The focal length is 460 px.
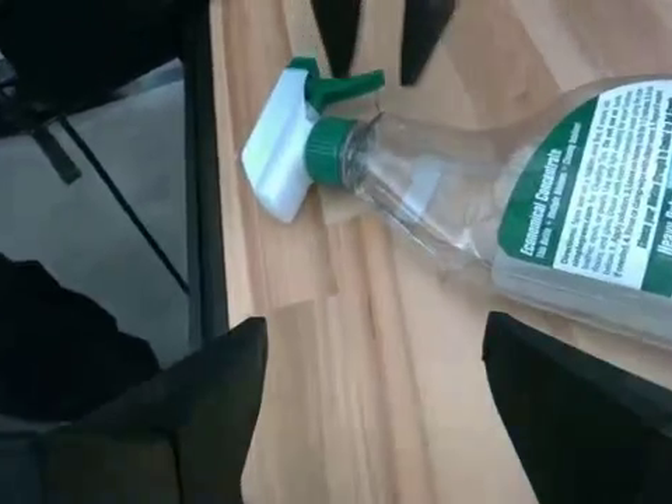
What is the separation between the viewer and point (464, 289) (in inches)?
7.58

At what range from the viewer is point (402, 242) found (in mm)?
209

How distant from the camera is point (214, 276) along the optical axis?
0.729 ft

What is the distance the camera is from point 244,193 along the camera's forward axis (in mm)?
241

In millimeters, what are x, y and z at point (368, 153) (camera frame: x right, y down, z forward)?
(15, -44, 204)

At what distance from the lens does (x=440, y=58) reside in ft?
0.84

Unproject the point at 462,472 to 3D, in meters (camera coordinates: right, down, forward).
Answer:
(0.046, 0.079, 0.163)

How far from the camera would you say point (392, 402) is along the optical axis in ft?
0.59

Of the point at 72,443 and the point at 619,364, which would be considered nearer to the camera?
the point at 72,443

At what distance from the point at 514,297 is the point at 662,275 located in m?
0.05

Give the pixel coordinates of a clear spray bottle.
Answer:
(581, 196)

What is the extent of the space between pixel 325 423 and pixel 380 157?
0.12m

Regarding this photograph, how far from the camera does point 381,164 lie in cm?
20.1

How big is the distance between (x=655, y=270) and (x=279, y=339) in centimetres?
14.2

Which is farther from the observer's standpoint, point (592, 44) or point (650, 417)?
point (592, 44)

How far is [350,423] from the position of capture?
179 mm

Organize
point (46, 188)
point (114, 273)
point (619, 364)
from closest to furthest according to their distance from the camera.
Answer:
1. point (619, 364)
2. point (114, 273)
3. point (46, 188)

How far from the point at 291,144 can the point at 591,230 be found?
12.8 cm
